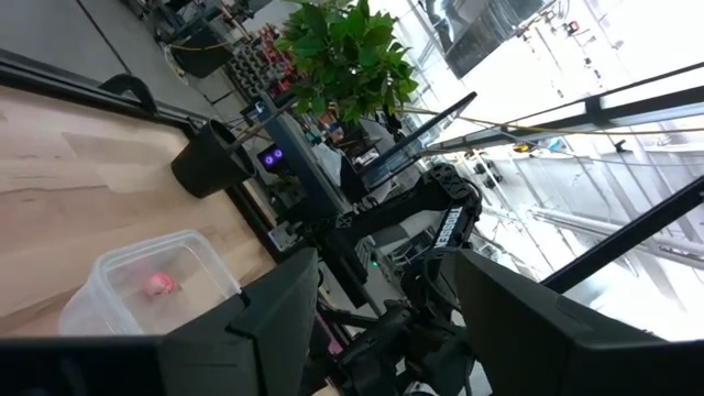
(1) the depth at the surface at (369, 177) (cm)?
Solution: About 133.4 cm.
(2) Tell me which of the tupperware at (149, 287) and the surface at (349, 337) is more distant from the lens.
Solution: Looks like the surface at (349, 337).
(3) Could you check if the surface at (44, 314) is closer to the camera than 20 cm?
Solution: no
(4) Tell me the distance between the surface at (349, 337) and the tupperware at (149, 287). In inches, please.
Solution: Straight line: 22.7 in.
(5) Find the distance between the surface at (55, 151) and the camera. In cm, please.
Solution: Looks like 38.8 cm.
